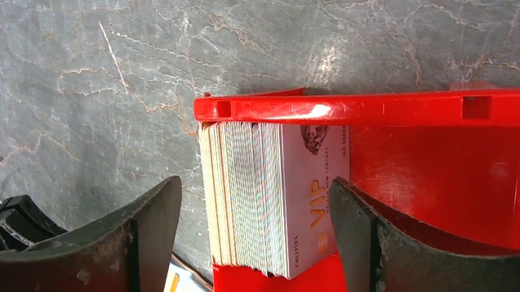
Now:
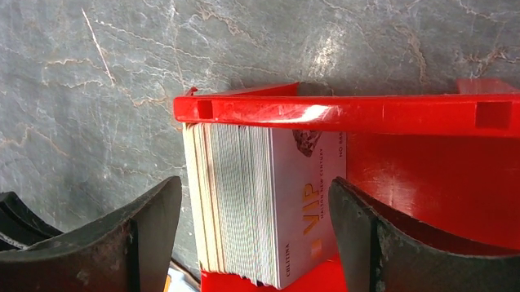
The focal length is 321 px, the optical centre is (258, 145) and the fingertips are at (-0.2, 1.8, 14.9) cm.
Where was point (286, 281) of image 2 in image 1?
[295, 272]
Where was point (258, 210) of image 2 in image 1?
[269, 204]
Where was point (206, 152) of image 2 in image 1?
[220, 151]
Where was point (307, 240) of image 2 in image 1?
[314, 233]
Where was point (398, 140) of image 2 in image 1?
[397, 140]
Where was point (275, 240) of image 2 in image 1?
[285, 232]
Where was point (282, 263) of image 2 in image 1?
[291, 254]
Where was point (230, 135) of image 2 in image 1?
[243, 134]
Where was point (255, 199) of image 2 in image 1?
[266, 194]
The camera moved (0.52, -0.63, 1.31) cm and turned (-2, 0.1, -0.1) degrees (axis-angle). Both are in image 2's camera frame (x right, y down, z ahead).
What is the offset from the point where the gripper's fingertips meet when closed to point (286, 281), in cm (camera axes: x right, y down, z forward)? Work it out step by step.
Match in image 1: (295, 272)
Lens distortion: small
With the camera's turn undone = (295, 272) rotated by (2, -0.1, 0.1) degrees = (294, 259)
Parallax in y = 259 - 281 = -22 px
Pixels from centre = 259 - 145 = 114 px
Depth = (focal length * move down - pixels from centre * move ahead) / parallax = (321 * (-0.63) - 114 * 1.31) / (-22) = (-202.23 - 149.34) / (-22) = -351.57 / (-22) = 16.0 cm
Right of the camera = (x - centre x) * depth / focal length = (286 - 258) * 16.0 / 321 = 1.4 cm
Down from the camera = (y - centre y) * depth / focal length = (281 - 145) * 16.0 / 321 = 6.8 cm
From the fingertips = (right, down, depth) - fingertips = (1.4, 6.8, 16.0) - (-0.2, 1.8, 14.9) = (1.6, 5.0, 1.1) cm
Would closing now pinch that exact spot? no
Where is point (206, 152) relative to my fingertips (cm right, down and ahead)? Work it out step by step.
Match in image 1: (220, 151)
Lens distortion: small, but the shift is too small to rely on once the turn is undone
Depth ≈ 15.4 cm
Right of the camera = (x - centre x) * depth / focal length = (206 - 258) * 15.4 / 321 = -2.5 cm
Down from the camera = (y - centre y) * depth / focal length = (152 - 145) * 15.4 / 321 = 0.3 cm
From the fingertips = (right, down, depth) - fingertips = (-2.5, 0.3, 15.4) - (-0.2, 1.8, 14.9) = (-2.3, -1.5, 0.5) cm
Would closing now pinch that exact spot? maybe
